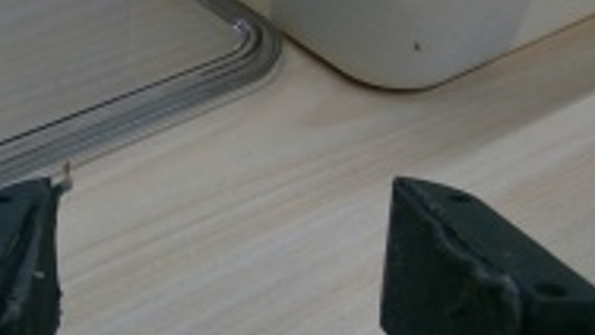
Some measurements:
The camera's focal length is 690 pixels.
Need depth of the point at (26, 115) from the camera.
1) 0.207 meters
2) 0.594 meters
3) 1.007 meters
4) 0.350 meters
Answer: 1
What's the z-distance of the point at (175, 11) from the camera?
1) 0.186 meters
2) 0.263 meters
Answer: 2
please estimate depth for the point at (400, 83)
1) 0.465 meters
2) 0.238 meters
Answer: 2
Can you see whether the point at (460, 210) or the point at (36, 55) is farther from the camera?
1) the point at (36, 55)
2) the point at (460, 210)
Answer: 1
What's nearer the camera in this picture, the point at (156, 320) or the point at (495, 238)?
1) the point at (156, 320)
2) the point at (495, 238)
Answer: 2
